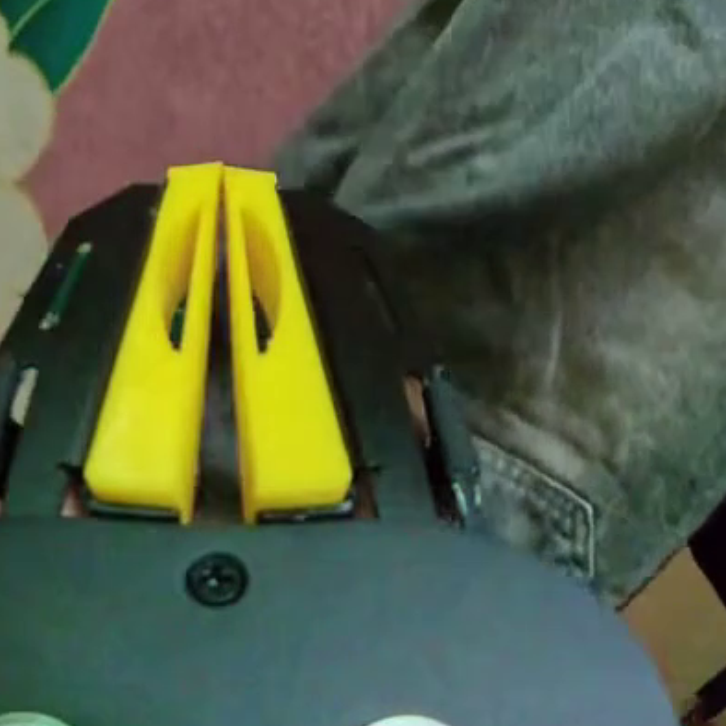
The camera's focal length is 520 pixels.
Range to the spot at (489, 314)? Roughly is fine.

I'd estimate 0.33 meters.

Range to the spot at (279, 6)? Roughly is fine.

I'd estimate 0.28 meters.

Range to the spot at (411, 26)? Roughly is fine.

I'd estimate 0.27 meters.

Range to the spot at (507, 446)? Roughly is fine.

I'd estimate 0.36 meters.

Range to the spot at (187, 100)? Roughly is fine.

I'd estimate 0.31 meters.

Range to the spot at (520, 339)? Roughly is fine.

I'd estimate 0.34 meters.

